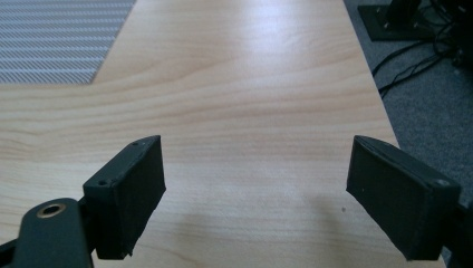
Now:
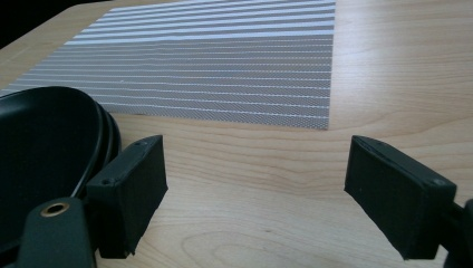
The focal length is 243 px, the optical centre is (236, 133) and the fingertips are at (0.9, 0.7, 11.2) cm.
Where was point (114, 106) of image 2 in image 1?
out of view
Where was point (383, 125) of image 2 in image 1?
[149, 74]
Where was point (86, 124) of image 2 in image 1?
out of view
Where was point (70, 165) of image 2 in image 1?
out of view
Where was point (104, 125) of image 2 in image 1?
out of view
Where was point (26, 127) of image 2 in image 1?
out of view
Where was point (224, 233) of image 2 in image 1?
out of view
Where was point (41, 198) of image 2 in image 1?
out of view
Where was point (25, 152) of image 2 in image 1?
out of view
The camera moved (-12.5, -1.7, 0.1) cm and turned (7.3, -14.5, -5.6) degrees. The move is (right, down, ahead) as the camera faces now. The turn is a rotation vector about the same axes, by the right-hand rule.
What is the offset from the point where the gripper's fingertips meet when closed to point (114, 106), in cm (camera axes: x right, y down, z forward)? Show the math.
Match in image 1: out of view, so can't triangulate
Estimated depth ≈ 27.0 cm
Right of the camera = (x − centre x) × depth / focal length = (114 − 236) × 27.0 / 243 = -13.6 cm
Down from the camera = (y − centre y) × depth / focal length = (106 − 133) × 27.0 / 243 = -3.0 cm
Offset = (right, down, depth) − fingertips = (-13.6, -3.0, 27.0) − (0.9, 0.7, 11.2) = (-14.5, -3.7, 15.8) cm
If I closed now, would that point be between the fingertips? no
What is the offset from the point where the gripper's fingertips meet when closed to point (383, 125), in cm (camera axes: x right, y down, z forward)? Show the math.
Match in image 1: (149, 74)
Lens distortion: small
Without the rotation = (149, 74) rotated by (-7.3, 14.5, 5.6) degrees = (219, 104)
Shift in x = 219 − 383 = -164 px
Pixels from centre = 219 − 236 = -17 px
Depth = (focal length × move right − pixels from centre × move ahead) / shift = (243 × (-12.5) − (-17) × 0.1) / (-164) = (-3037.5 − (-1.7)) / (-164) = -3035.8 / (-164) = 18.5 cm
Right of the camera = (x − centre x) × depth / focal length = (383 − 236) × 18.5 / 243 = 11.2 cm
Down from the camera = (y − centre y) × depth / focal length = (125 − 133) × 18.5 / 243 = -0.6 cm
Offset = (right, down, depth) − fingertips = (11.2, -0.6, 18.5) − (0.9, 0.7, 11.2) = (10.3, -1.3, 7.3) cm
If I closed now, would that point be between the fingertips? no
